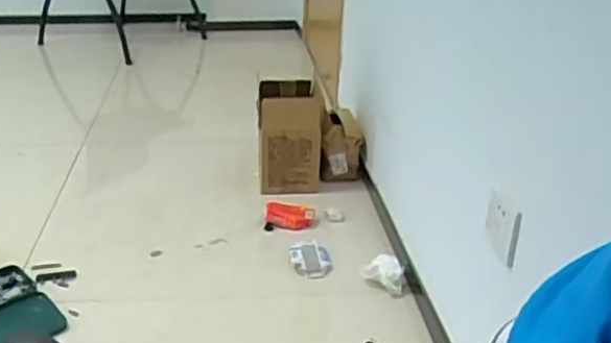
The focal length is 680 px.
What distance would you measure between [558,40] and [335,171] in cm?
120.0

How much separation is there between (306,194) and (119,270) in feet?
1.648

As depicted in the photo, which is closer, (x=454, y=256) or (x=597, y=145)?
(x=597, y=145)

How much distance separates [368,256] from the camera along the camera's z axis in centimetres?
140.7

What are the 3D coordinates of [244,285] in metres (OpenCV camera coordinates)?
(-0.123, 0.230, 1.365)

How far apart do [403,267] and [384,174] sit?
19.2cm

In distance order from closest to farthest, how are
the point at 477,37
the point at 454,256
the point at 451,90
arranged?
the point at 477,37
the point at 451,90
the point at 454,256

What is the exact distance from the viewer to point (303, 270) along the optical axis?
4.508 ft

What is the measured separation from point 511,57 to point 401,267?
2.603ft

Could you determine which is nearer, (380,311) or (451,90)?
(451,90)

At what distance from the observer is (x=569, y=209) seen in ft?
2.647

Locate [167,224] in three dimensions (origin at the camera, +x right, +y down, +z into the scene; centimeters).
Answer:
(-31.4, 12.2, 152.7)

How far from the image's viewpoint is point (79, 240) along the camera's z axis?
1457 millimetres

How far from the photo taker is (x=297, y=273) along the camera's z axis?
136.6cm

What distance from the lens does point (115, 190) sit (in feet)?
5.623

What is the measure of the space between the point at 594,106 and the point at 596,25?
0.111 m

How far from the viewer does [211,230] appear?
1529 mm

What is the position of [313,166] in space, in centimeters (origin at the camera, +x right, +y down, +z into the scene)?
(2.0, -1.3, 169.1)

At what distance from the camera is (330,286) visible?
4.383ft

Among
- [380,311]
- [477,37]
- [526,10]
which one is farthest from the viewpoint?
[380,311]

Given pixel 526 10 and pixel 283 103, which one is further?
pixel 283 103

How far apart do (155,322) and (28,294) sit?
0.264 metres

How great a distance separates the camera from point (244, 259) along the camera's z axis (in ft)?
4.749
